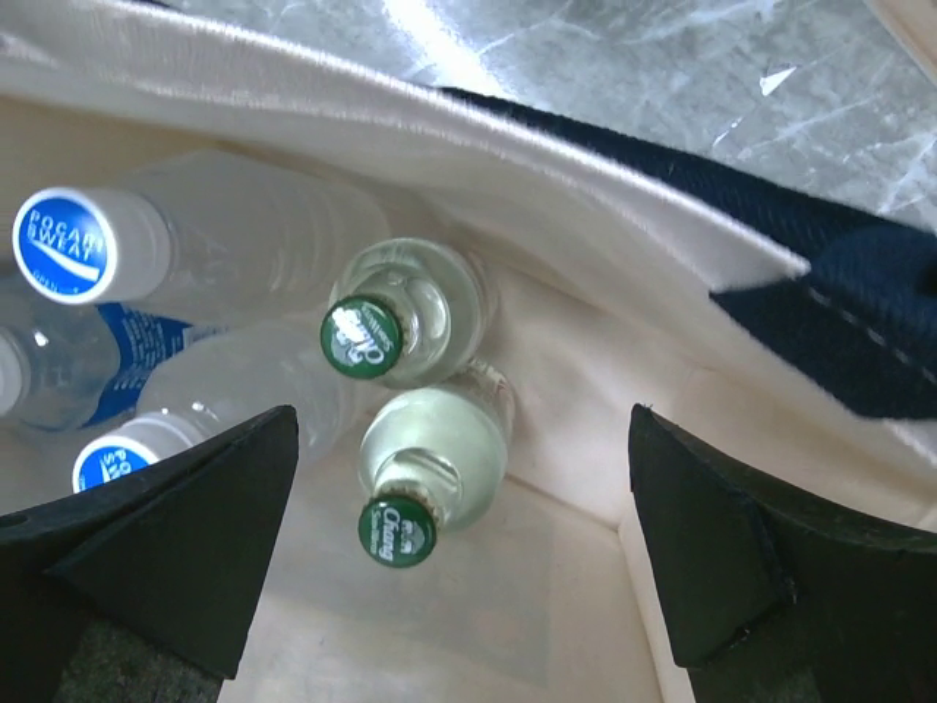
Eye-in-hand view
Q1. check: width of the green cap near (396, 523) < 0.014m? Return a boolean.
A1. False

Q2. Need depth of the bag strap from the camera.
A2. 0.084m

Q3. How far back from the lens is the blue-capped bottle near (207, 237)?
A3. 0.181m

